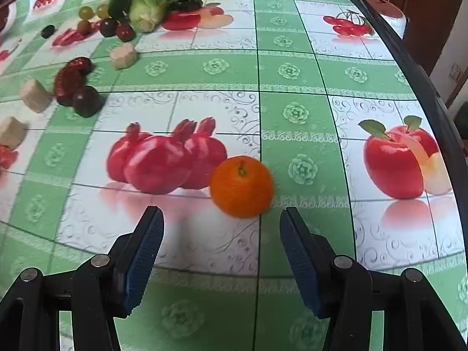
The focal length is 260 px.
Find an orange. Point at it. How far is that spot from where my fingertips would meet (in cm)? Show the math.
Where the fingertips would meet: pixel (220, 216), depth: about 12.9 cm
Orange: pixel (242, 184), depth: about 12.7 cm
Ahead = object depth - fingertip depth = 12.7 - 12.9 = -0.2 cm
Right of the fingertips: about 1.1 cm
Down from the fingertips: about -1.7 cm
Total distance = sqrt(ahead^2 + right^2 + down^2) = sqrt((-0.2)^2 + 1.1^2 + (-1.7)^2) = 2.0 cm
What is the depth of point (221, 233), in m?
0.139
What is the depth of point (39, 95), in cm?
20.1
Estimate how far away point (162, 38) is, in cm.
26.5
